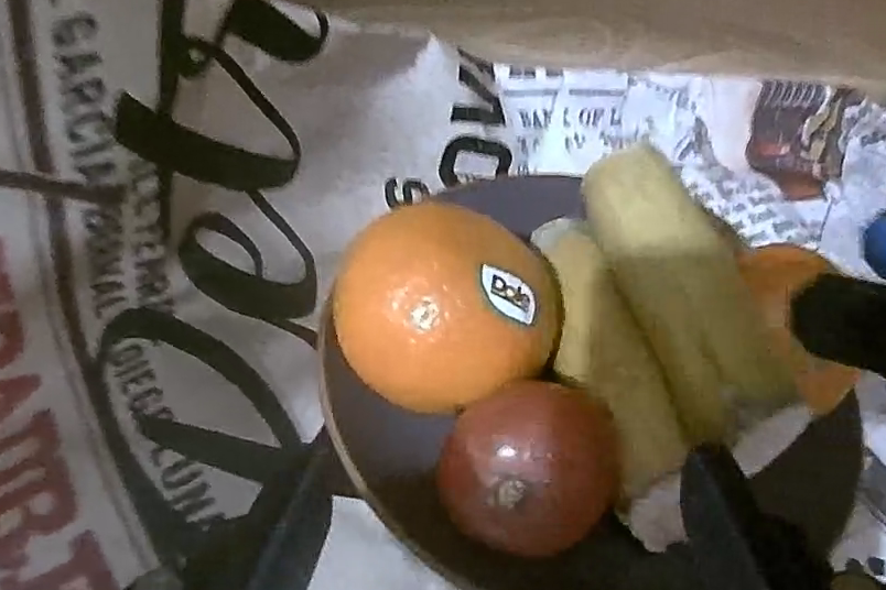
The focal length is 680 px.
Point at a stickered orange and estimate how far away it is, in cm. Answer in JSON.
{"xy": [443, 309], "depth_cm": 17.9}
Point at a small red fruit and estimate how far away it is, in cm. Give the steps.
Location: (529, 458)
Edges: (503, 551), (558, 384)
Apparent size = √((558 - 503)² + (551 - 384)²) = 176 px
Physical size ≈ 4.6 cm
Distance from the camera = focal length × physical size / apparent size = 680 × 4.6 / 176 = 17.8 cm
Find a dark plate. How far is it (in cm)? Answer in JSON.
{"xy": [608, 588], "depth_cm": 17.6}
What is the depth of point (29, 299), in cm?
17.7
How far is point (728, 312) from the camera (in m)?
0.179
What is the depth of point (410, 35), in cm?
26.2
